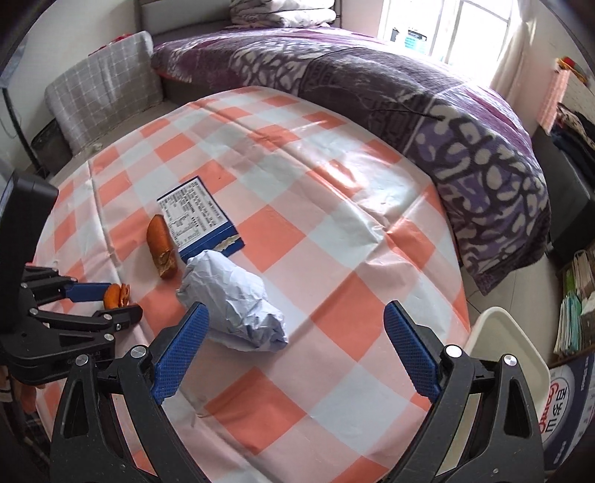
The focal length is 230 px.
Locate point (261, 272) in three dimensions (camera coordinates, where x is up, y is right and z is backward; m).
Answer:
(-0.025, -0.031, -0.195)

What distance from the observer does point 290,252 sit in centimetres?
20.6

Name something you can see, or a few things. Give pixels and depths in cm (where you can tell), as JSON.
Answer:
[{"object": "bed", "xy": [427, 93], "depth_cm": 28.6}, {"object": "white bin", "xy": [503, 334]}]

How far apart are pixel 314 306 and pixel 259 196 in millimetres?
130

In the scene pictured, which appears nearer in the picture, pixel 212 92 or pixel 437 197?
pixel 437 197

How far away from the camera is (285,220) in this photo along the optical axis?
0.738ft

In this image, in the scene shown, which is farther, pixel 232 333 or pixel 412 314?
pixel 412 314

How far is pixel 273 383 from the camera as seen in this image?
0.15 metres

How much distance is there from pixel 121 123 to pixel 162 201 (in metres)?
1.27

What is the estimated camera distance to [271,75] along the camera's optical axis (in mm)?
433

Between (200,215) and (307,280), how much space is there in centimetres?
11.6

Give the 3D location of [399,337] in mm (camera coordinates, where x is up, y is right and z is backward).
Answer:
(-43, 46, -90)

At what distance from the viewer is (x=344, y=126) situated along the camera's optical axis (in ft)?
1.10

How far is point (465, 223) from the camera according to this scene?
0.31 m

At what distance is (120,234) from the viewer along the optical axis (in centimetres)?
20.7

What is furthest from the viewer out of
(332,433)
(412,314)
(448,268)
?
(448,268)

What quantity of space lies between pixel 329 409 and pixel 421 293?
13.2 cm

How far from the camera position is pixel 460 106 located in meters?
0.29
